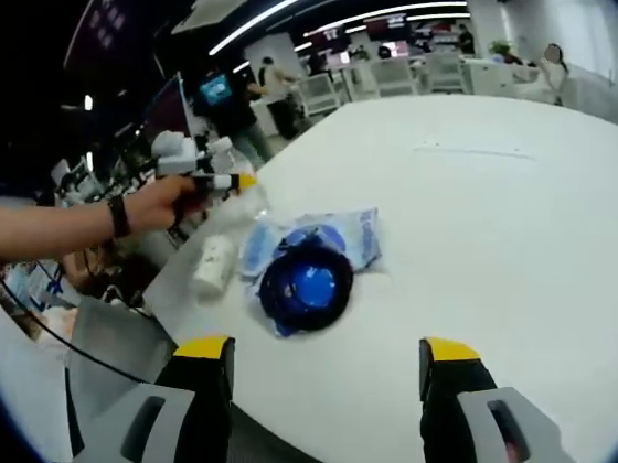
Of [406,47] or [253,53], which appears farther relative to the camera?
[253,53]

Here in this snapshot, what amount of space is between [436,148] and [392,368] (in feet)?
1.54

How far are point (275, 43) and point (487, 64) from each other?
3657mm

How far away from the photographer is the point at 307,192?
0.49 m

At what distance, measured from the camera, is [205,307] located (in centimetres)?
33.9

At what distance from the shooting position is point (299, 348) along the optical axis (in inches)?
9.37

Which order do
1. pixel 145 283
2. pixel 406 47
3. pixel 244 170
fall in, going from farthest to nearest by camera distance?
pixel 406 47 > pixel 145 283 > pixel 244 170

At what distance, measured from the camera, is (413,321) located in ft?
0.70

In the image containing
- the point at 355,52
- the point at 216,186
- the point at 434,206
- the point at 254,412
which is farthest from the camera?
the point at 355,52

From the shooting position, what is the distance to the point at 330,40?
103.20 inches

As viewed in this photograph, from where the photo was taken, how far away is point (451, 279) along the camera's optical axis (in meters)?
0.23

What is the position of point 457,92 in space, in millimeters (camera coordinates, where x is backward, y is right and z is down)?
(-2110, 1832, -1761)

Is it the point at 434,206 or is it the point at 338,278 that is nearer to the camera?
the point at 338,278

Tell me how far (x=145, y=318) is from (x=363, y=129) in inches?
30.45

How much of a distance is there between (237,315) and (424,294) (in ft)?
0.80

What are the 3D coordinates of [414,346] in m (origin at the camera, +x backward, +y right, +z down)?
(-0.193, 0.102, 0.114)

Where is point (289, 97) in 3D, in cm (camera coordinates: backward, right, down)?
(-304.8, -30.5, -197.6)

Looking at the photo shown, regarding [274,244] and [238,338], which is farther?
[274,244]

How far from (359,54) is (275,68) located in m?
1.29

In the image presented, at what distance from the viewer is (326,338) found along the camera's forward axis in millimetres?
237

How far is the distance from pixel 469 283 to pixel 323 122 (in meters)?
0.86

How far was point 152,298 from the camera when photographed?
41.5 centimetres

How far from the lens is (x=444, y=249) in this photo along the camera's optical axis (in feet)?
0.86
